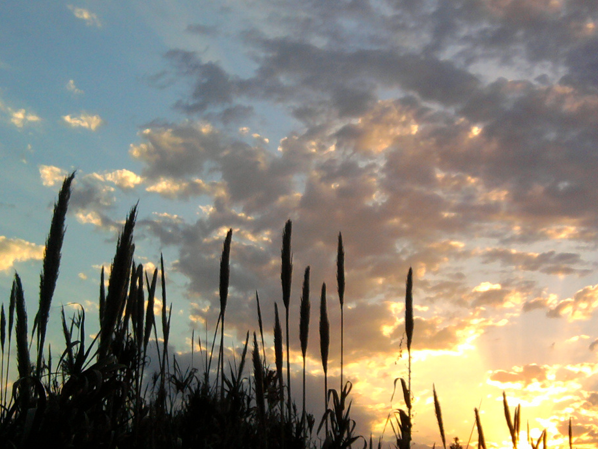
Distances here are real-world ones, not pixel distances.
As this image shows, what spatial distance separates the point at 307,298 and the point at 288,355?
0.44 metres

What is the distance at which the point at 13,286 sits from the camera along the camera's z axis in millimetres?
4983

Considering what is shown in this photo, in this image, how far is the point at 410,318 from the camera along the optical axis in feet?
14.4

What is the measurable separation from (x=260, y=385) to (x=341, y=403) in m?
2.28

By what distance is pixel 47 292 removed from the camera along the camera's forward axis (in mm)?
2369

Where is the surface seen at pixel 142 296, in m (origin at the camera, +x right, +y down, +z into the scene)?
(-0.86, 0.39, 3.42)

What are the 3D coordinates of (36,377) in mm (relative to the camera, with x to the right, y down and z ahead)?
(-1150, 673, 2808)

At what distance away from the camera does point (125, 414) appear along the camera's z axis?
3.80 metres

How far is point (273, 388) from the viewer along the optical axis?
241 inches

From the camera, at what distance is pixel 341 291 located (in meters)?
4.15

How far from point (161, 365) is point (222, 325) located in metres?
0.48

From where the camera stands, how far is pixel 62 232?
239cm

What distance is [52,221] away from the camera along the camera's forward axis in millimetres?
2377

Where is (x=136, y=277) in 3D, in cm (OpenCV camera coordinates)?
(-91, 30, 349)

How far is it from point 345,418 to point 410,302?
3.28ft

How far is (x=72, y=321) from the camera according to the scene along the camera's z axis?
374 cm

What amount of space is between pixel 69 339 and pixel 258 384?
4.79 feet
